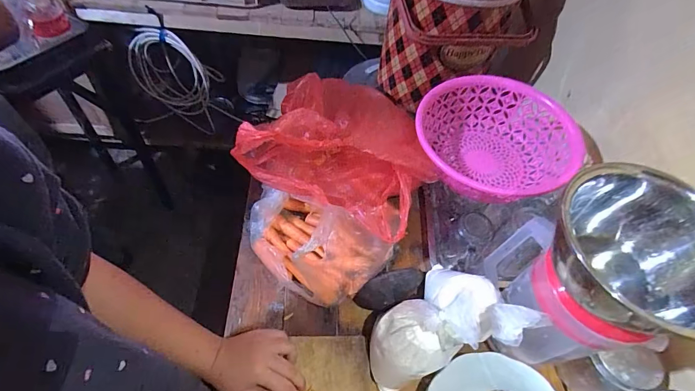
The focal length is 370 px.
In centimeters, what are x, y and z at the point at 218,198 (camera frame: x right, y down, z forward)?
(-53.1, 1.3, 151.3)

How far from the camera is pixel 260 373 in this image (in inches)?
18.10

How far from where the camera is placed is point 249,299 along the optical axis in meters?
0.587

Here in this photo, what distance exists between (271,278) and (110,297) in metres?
0.262

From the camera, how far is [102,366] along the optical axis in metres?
0.248

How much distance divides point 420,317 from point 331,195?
0.787ft

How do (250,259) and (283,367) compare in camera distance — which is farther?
(250,259)

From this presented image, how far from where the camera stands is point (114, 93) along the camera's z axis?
1369 mm

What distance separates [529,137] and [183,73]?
1.068 metres

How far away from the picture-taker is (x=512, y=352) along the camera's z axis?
53.4 cm

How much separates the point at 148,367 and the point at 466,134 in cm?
63.0

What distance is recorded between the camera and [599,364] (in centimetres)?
50.2

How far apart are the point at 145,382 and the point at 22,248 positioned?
0.143 meters

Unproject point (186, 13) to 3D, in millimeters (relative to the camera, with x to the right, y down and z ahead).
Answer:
(-483, -545, 1095)

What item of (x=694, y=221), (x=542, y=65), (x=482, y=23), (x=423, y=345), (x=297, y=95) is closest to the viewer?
(x=694, y=221)

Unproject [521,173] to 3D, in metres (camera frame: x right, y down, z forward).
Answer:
(0.312, -0.039, 0.673)

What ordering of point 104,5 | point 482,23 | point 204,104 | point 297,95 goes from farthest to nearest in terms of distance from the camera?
point 204,104 → point 104,5 → point 482,23 → point 297,95

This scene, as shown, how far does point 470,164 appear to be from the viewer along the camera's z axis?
2.271 feet

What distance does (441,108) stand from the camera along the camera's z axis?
695mm

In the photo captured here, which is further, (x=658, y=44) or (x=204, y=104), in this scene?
(x=204, y=104)

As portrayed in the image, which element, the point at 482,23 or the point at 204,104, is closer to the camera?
the point at 482,23

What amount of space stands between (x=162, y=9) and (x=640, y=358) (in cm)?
135.4

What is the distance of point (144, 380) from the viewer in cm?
30.1
